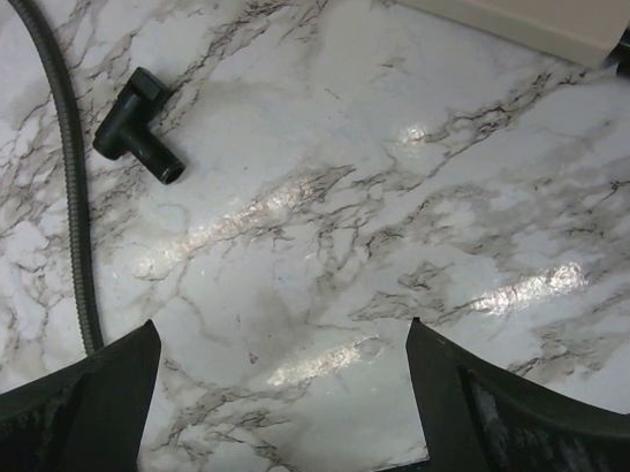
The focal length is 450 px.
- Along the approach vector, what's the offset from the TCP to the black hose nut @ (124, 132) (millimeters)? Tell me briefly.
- About 193 mm along the axis.
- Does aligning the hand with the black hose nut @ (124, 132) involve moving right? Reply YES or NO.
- NO
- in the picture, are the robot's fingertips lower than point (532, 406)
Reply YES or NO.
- NO.
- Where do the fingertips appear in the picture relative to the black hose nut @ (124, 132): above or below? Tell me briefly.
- The fingertips appear below the black hose nut @ (124, 132) in the picture.
